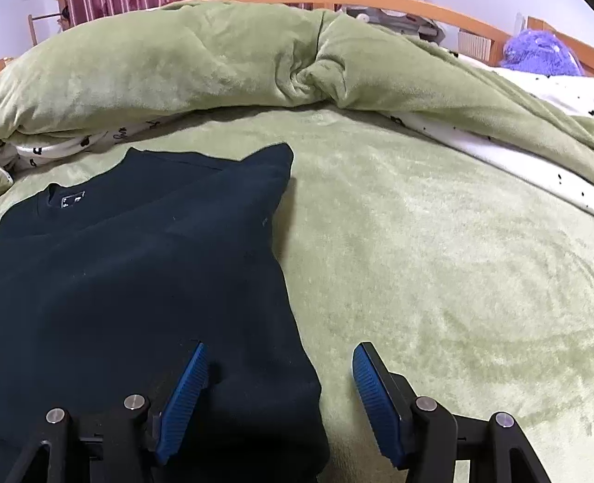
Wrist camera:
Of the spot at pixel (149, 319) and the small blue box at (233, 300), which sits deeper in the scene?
not found

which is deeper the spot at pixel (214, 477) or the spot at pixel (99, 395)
the spot at pixel (99, 395)

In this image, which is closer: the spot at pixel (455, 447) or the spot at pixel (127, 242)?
the spot at pixel (455, 447)

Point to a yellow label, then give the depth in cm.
not found

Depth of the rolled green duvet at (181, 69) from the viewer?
approximately 33.9cm

